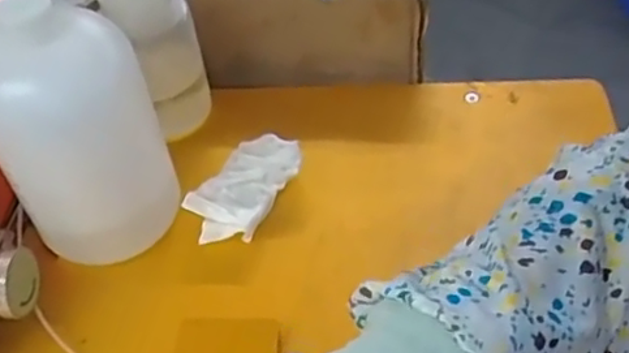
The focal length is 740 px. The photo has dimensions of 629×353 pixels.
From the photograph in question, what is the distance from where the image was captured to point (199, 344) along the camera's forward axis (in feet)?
1.20

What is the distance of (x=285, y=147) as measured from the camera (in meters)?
0.44

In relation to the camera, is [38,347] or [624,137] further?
[38,347]

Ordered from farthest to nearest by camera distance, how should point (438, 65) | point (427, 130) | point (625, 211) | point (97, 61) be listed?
point (438, 65) → point (427, 130) → point (97, 61) → point (625, 211)

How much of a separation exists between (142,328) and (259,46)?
0.695 feet

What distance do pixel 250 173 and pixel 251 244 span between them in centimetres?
4.1

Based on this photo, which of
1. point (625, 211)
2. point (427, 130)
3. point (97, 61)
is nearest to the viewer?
point (625, 211)

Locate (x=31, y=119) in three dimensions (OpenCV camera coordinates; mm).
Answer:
(-129, -26, 341)

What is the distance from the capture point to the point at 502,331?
26.2 cm

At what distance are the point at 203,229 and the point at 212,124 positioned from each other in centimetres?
8.9

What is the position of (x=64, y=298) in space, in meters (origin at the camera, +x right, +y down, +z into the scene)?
(-0.132, 0.065, 0.396)

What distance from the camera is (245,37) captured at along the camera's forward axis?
1.635 feet

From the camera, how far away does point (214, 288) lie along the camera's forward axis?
393 mm

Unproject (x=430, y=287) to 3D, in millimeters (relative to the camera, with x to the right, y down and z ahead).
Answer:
(44, 42, 281)

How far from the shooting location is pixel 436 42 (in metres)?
1.84

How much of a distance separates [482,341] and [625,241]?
9.2 centimetres

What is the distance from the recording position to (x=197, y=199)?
0.41 meters

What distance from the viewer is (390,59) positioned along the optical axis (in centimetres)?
49.7

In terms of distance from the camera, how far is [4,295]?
35.1 cm

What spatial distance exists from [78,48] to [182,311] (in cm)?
14.0

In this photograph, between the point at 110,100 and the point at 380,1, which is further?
the point at 380,1

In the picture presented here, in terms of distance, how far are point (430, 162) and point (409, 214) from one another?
0.04 meters

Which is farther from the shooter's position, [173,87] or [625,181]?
[173,87]
